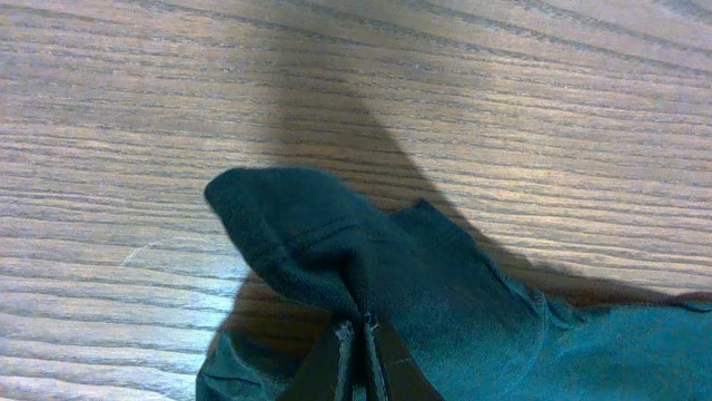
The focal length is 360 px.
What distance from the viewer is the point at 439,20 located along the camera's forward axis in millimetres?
177

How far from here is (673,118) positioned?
193 mm

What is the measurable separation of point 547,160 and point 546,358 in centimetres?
10.7

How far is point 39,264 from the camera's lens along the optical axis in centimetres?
17.1

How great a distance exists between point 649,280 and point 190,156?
10.03 inches

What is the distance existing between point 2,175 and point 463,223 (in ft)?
0.727

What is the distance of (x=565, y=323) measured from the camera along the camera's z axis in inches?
7.51

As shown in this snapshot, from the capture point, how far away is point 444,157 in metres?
0.184

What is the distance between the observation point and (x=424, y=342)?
0.598ft

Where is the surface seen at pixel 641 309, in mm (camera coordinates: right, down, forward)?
(157, 60, 198)

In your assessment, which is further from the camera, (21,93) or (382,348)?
(21,93)

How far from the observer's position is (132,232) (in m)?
0.174

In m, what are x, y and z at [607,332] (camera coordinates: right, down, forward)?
(0.138, 0.072, 0.197)

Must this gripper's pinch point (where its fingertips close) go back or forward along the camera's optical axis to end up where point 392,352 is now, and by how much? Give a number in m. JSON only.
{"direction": "back", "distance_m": 0.027}

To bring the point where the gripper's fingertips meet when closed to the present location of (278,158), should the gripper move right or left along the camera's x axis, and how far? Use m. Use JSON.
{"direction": "left", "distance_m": 0.038}

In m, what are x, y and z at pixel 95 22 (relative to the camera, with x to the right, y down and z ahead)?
(-0.120, -0.081, 0.163)

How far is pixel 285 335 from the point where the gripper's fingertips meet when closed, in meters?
0.104

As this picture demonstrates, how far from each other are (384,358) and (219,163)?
0.453 feet

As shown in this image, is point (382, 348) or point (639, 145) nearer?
point (382, 348)

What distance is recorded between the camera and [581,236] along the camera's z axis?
19.5cm

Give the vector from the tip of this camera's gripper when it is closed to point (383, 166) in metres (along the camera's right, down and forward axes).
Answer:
(0.014, -0.051, 0.086)

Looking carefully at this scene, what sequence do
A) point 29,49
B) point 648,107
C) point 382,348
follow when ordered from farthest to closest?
point 648,107 → point 29,49 → point 382,348

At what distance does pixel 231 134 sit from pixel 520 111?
0.475 ft

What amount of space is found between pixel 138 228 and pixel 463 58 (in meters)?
0.180

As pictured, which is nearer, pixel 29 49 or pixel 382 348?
pixel 382 348

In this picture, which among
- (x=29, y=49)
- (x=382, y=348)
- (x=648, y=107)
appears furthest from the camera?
(x=648, y=107)

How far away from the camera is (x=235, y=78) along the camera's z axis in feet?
0.560
